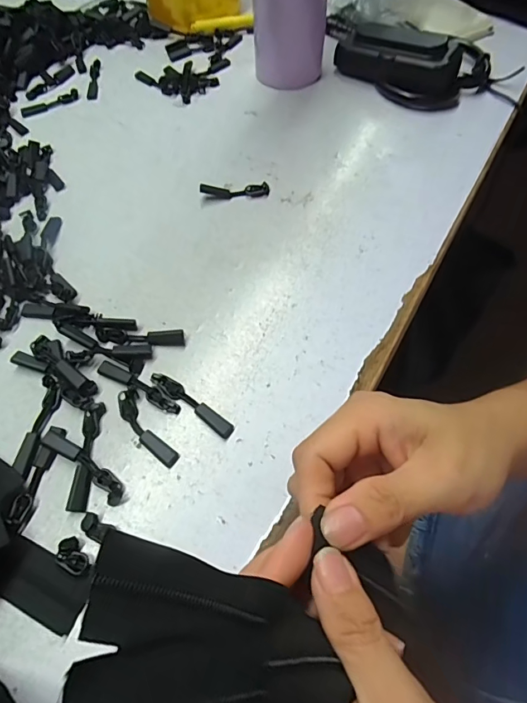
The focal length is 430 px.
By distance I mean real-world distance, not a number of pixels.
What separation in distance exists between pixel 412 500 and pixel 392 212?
8.87 inches

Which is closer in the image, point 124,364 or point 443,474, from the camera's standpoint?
point 443,474

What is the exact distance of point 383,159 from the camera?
34.9cm

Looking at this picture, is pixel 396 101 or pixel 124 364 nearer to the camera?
pixel 124 364

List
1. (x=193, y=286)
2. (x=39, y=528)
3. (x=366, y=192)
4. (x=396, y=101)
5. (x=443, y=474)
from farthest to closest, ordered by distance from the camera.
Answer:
(x=396, y=101)
(x=366, y=192)
(x=193, y=286)
(x=39, y=528)
(x=443, y=474)

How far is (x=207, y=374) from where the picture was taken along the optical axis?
0.269 metres

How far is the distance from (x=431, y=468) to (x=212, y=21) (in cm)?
48.0

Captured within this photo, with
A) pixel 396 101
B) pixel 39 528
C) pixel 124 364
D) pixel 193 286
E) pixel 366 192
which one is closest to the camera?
pixel 39 528

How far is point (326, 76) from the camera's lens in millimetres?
399

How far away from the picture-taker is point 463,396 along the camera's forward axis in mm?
765

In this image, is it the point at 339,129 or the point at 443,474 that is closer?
the point at 443,474

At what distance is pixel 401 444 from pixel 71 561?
172mm

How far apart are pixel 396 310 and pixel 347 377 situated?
0.060m

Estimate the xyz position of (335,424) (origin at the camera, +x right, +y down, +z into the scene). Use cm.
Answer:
(3.2, 3.2, 19.4)

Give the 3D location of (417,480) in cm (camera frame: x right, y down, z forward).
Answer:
(6.2, 5.1, 17.9)

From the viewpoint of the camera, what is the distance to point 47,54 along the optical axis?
1.369ft

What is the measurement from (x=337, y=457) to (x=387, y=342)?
0.371ft

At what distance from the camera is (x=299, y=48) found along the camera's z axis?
1.260 feet

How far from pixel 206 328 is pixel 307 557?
0.159 m

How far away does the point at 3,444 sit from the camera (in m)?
0.252

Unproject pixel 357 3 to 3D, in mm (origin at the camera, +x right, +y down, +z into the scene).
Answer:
(93, -347, 412)

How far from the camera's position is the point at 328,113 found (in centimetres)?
37.8

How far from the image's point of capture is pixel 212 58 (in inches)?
16.35
